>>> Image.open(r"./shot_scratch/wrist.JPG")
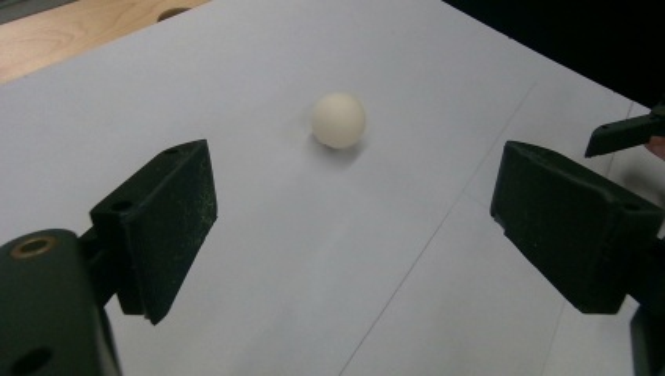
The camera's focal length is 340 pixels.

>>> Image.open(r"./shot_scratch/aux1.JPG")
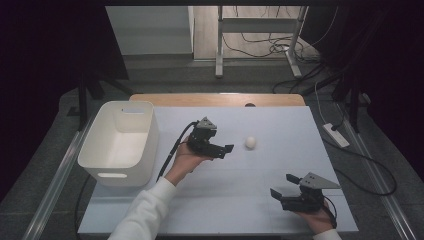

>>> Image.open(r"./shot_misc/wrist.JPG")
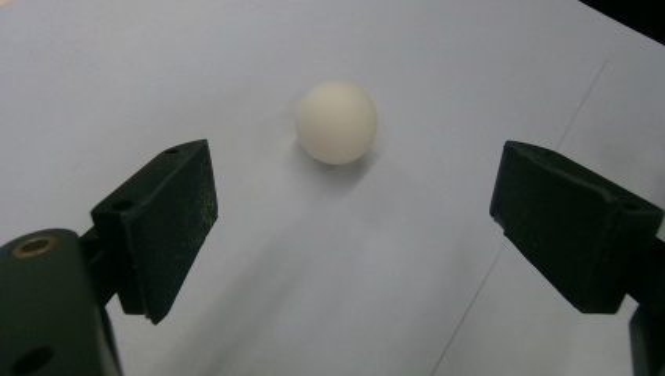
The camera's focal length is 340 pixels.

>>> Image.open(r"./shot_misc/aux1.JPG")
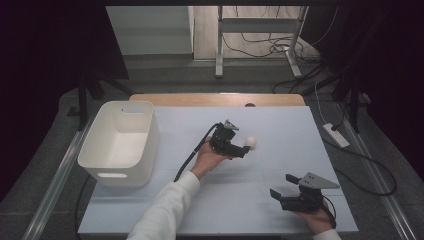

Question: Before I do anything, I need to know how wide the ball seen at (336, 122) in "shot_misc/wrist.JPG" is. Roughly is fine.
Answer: 4cm

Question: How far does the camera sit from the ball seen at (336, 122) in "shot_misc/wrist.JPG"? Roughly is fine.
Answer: 15cm

